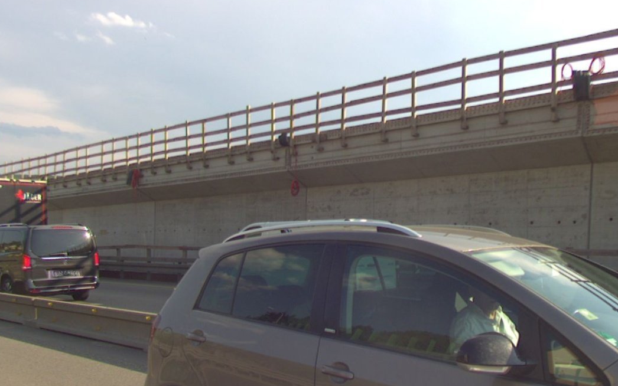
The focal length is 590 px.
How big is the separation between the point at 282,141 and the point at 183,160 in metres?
6.30

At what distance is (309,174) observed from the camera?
20462 mm

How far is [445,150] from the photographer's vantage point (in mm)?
16578

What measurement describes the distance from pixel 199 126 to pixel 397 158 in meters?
9.80

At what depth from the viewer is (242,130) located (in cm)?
2245

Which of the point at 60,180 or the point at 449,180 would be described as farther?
the point at 60,180

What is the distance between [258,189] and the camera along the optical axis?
23041mm

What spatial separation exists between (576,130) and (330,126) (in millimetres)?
7801

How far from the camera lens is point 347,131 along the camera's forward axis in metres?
19.0

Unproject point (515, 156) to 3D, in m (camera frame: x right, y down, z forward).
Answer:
(5.50, -0.94, 15.63)

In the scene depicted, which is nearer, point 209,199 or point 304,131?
point 304,131

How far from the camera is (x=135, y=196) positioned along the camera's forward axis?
93.1 ft

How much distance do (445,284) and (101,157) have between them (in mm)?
28578

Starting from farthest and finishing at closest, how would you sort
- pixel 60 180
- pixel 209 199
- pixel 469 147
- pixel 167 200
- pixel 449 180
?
pixel 60 180, pixel 167 200, pixel 209 199, pixel 449 180, pixel 469 147

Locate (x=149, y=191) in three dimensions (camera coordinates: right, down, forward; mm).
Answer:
(-7214, -36, 27060)

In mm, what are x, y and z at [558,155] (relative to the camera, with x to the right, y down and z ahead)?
(6369, -932, 14936)

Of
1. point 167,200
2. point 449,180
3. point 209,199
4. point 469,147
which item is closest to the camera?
point 469,147

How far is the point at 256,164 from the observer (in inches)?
867

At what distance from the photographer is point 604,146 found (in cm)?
1408

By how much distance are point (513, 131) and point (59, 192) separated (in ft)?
86.4

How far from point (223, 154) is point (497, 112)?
11509 mm

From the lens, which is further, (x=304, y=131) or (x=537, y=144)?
(x=304, y=131)

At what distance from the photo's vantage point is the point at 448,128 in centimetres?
1652
